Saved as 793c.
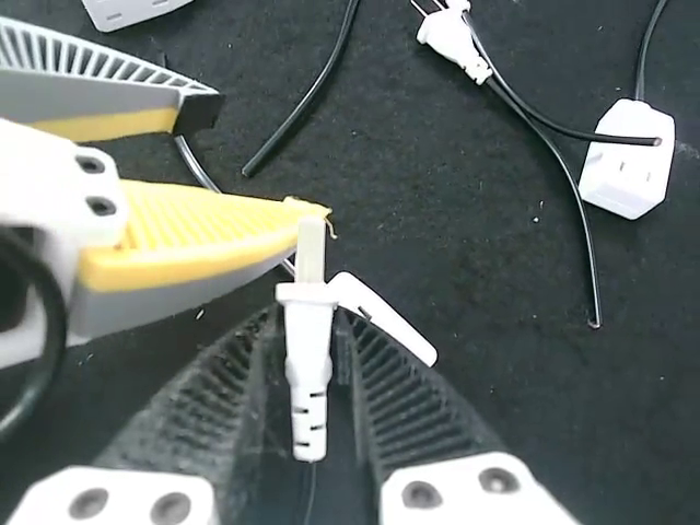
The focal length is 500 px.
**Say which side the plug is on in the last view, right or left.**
right

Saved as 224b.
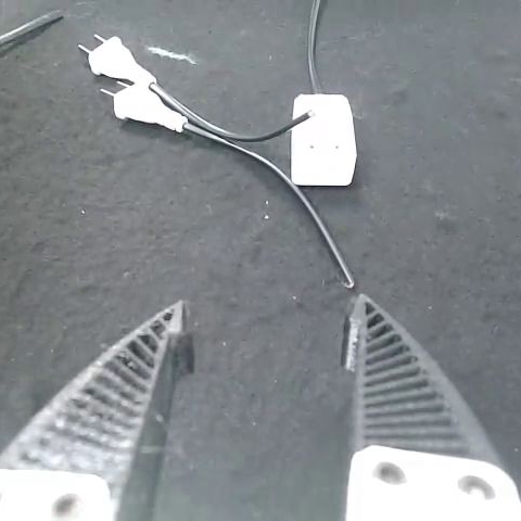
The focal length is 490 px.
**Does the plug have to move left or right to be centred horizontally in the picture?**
right

